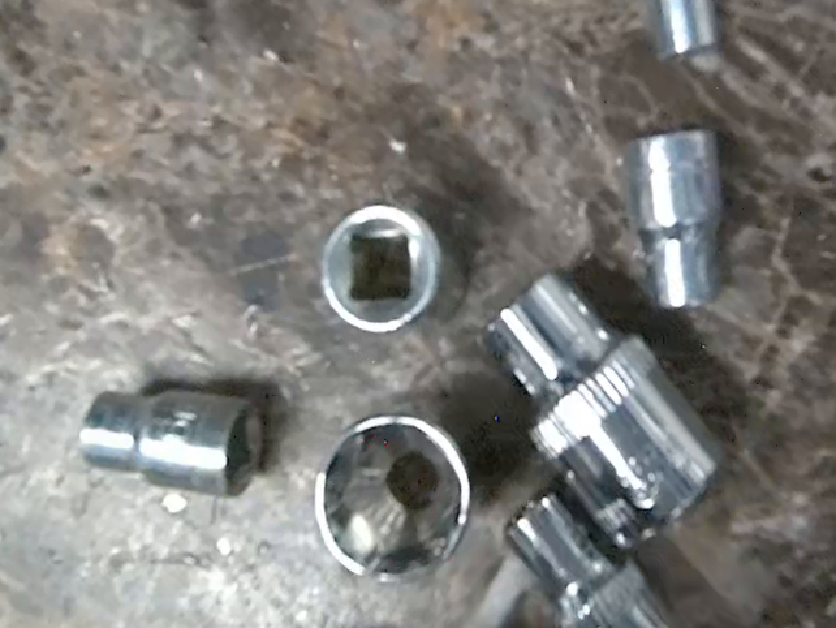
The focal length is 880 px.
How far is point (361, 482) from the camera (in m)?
0.100
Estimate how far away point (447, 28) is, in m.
0.113
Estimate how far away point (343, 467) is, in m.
0.097
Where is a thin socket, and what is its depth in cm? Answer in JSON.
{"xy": [176, 437], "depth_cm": 10.3}
